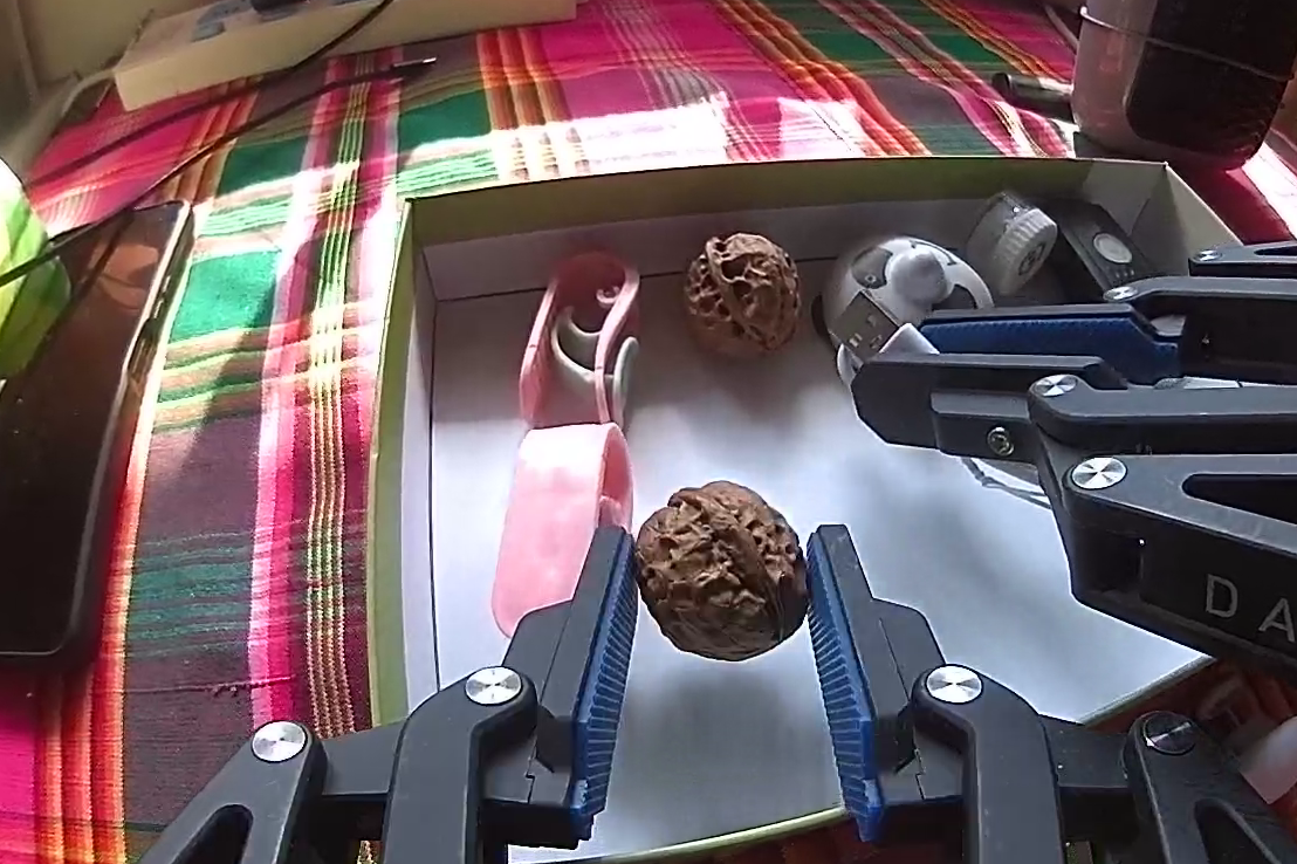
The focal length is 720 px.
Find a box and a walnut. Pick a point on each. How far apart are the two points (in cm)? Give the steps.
Box: at (722, 748), depth ~ 11.6 cm
Walnut: at (722, 569), depth ~ 10.5 cm
Gap in the image plane ~ 3.8 cm
Depth gap = 11.6 - 10.5 = 1.1 cm
Distance = sqrt(gap in the image plane**2 + depth gap**2) = sqrt(3.8**2 + 1.1**2) = 4.0 cm
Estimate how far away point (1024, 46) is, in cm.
36.6
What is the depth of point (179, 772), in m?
0.097
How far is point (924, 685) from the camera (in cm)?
7.7
